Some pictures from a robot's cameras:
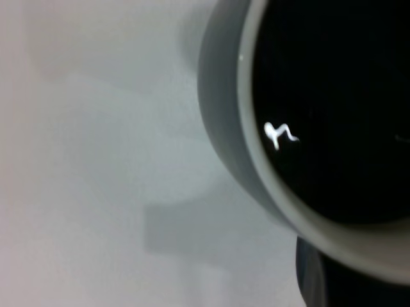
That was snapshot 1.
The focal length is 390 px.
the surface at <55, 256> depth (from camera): 0.175 m
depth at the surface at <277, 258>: 0.176 m
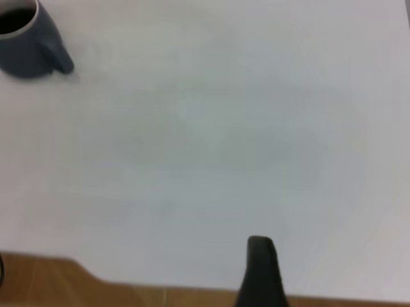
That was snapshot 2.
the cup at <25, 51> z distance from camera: 0.464 m
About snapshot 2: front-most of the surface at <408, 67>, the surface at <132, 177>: the surface at <132, 177>
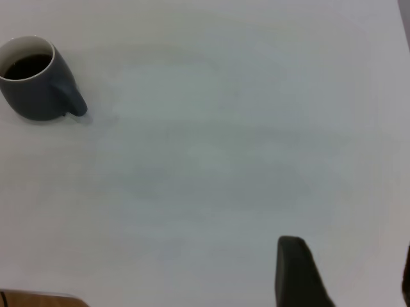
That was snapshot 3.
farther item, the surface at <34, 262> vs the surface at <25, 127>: the surface at <25, 127>
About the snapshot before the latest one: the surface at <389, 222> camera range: 0.476 m
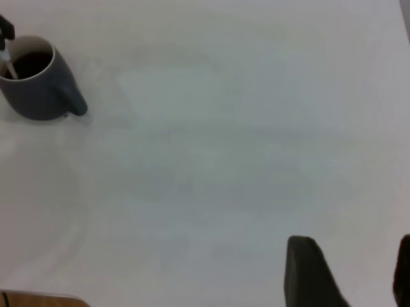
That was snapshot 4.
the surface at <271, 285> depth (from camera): 0.445 m
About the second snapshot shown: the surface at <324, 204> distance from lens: 0.480 m
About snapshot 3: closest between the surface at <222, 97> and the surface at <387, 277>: the surface at <387, 277>
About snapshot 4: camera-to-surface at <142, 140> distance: 0.530 m
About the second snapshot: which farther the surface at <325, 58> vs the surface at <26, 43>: the surface at <325, 58>
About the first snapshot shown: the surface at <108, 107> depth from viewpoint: 0.162 m
